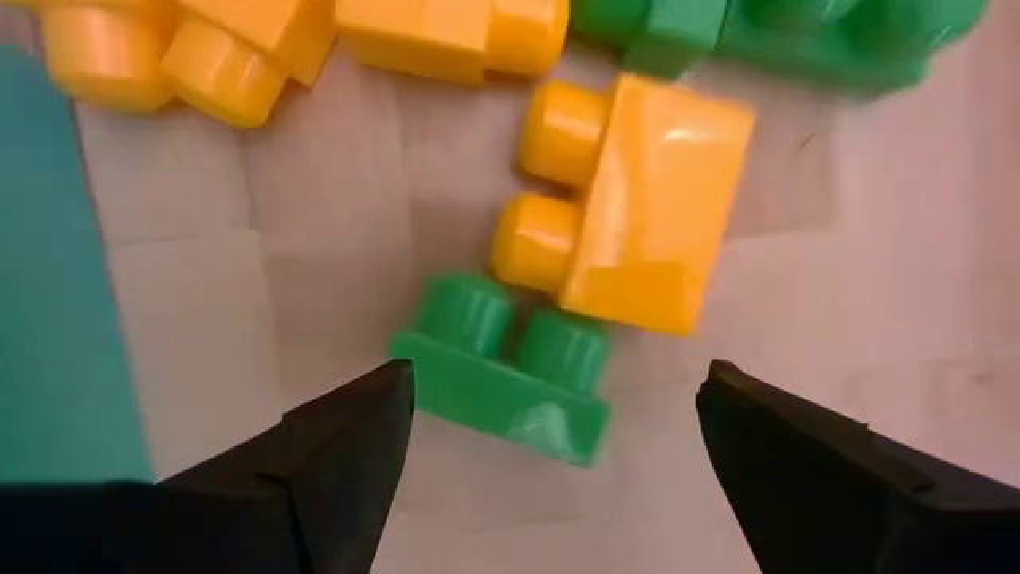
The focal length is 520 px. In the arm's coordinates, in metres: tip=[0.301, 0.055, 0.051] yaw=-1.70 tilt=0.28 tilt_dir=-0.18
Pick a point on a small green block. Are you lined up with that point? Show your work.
Small green block: at (507, 367)
Spot straight below the gripper: (544, 341)
Error right in the picture: about -0.010 m
Error up in the picture: about -0.006 m
Picture right, in the arm's axes = (cos(yaw), sin(yaw)) = (cos(-1.70), sin(-1.70)) = (-0.129, -0.992)
Picture up, in the arm's axes = (-sin(yaw), cos(yaw)) = (0.992, -0.129)
Move = error right * picture right + error up * picture up = -0.010 * (-0.129, -0.992) + (-0.006) * (0.992, -0.129) = (-0.005, 0.011) m
Goal = tip + move = (0.301, 0.055) + (-0.005, 0.011) = (0.296, 0.066) m
Length of the move = sqrt((-0.005)^2 + 0.011^2) = 0.012 m
Lined up (within 0.02 m)? 0.012 < 0.02, so yes
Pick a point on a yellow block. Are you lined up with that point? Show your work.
Yellow block: at (638, 200)
Spot straight below the gripper: (544, 341)
Error right in the picture: about 0.026 m
Error up in the picture: about 0.041 m
Picture right, in the arm's axes = (cos(yaw), sin(yaw)) = (cos(-1.70), sin(-1.70)) = (-0.129, -0.992)
Picture up, in the arm's axes = (-sin(yaw), cos(yaw)) = (0.992, -0.129)
Move = error right * picture right + error up * picture up = 0.026 * (-0.129, -0.992) + 0.041 * (0.992, -0.129) = (0.037, -0.031) m
Goal = tip + move = (0.301, 0.055) + (0.037, -0.031) = (0.338, 0.024) m
Length of the move = sqrt(0.037^2 + (-0.031)^2) = 0.048 m
Lined up (within 0.02 m)? 0.048 >= 0.02, so no
